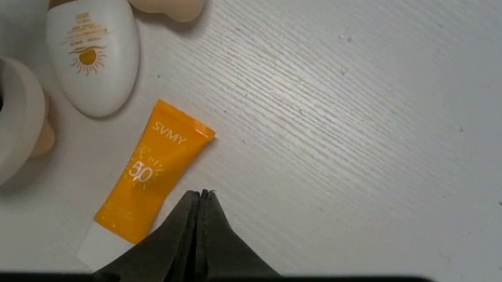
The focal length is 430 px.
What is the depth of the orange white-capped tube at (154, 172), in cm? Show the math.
True size ≈ 8.7 cm
Edge pixels: (119, 235), (187, 115)
Size in pixels = √((187 - 119)² + (235 - 115)²) = 138 px
Distance from the camera = focal length · true size / size in pixels = 430 · 8.7 / 138 = 27.1 cm
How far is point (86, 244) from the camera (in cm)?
26.6
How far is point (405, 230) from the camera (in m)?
0.265
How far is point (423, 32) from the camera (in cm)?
27.4
